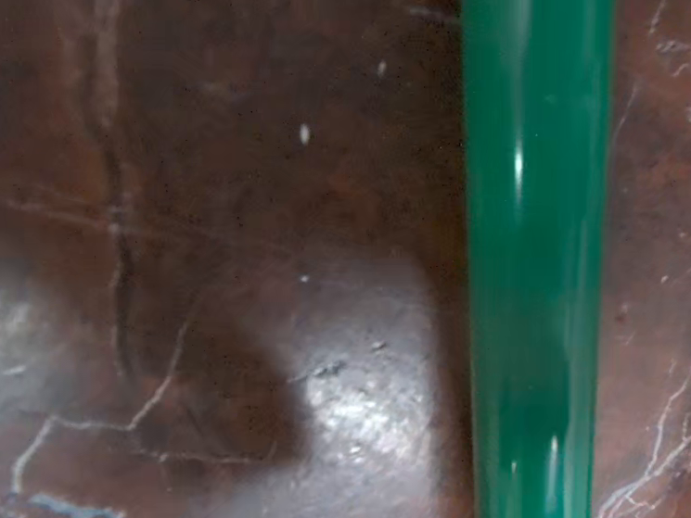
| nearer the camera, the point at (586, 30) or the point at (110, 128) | The point at (586, 30) |
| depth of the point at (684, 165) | 11.7 centimeters |
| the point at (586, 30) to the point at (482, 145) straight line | 2.0 centimeters |
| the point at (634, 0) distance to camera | 10.4 centimeters |
